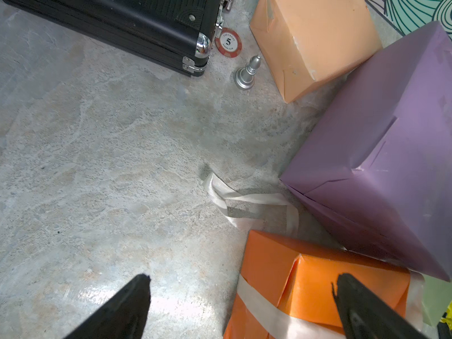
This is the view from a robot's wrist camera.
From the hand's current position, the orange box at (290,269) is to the right.
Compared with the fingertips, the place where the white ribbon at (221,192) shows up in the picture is higher.
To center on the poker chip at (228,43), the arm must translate left.
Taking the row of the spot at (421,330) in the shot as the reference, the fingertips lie above it.
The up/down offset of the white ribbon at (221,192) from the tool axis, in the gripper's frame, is 4.6 cm down.
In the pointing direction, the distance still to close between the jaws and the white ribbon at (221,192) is 15.0 cm.
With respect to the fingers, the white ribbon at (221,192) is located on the left.
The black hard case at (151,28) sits 22.0 cm from the gripper's fingertips.
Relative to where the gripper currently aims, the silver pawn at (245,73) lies 0.4 cm right and 8.5 cm up.
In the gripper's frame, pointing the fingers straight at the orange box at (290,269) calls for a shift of 4.3 cm right and 6.1 cm down.
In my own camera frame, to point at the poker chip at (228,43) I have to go up.
